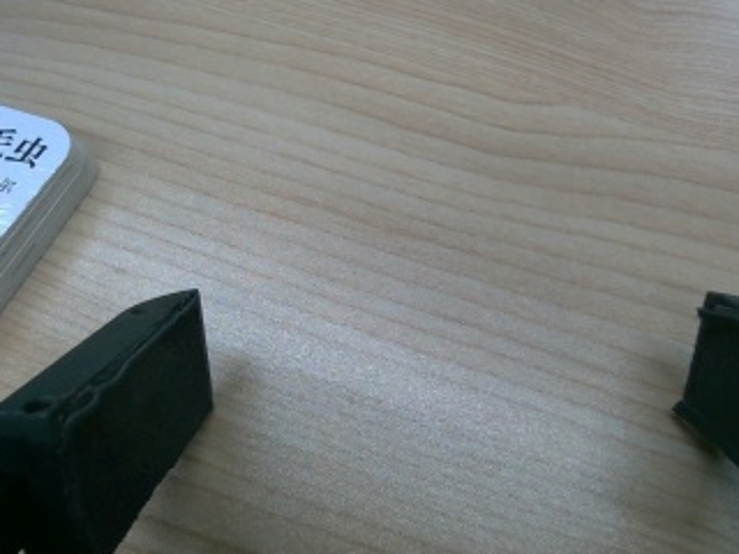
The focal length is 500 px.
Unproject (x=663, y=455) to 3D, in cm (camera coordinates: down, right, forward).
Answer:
(3.3, 5.5, 8.9)

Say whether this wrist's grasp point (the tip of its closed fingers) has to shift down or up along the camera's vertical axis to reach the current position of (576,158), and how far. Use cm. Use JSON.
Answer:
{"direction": "up", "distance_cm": 3.8}

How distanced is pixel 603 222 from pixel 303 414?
0.258 feet

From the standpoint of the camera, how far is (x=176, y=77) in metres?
0.140

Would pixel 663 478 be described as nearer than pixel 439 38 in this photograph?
Yes

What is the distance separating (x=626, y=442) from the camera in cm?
9.1

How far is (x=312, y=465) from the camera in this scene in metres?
0.093

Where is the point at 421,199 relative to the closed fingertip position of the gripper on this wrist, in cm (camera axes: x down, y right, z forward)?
(-2.7, -0.4, 0.6)

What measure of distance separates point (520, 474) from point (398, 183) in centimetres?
6.9

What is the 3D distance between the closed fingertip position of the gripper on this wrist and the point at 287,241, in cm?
3.8

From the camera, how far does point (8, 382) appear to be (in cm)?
10.3

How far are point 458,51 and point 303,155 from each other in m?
0.055

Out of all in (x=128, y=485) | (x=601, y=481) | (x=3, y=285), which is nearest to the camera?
(x=128, y=485)

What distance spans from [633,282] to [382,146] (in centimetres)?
6.7

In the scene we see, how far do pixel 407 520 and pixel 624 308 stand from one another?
0.062 meters

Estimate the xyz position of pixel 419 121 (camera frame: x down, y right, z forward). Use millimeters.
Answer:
(-40, 13, 129)

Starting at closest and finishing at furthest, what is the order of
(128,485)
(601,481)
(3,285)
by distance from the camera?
(128,485), (601,481), (3,285)

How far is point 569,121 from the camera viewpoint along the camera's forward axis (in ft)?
0.414

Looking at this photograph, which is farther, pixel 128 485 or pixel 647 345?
pixel 647 345

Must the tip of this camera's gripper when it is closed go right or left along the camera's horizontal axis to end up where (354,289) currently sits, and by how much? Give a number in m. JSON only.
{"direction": "left", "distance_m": 0.019}

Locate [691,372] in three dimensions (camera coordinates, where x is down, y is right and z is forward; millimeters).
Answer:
(16, 53, 79)

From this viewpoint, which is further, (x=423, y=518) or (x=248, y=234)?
(x=248, y=234)

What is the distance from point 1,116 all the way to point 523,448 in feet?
0.444

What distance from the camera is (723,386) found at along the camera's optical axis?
73mm

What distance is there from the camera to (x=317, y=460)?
3.67 inches

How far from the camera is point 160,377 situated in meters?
0.074

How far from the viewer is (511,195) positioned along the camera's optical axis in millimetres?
117
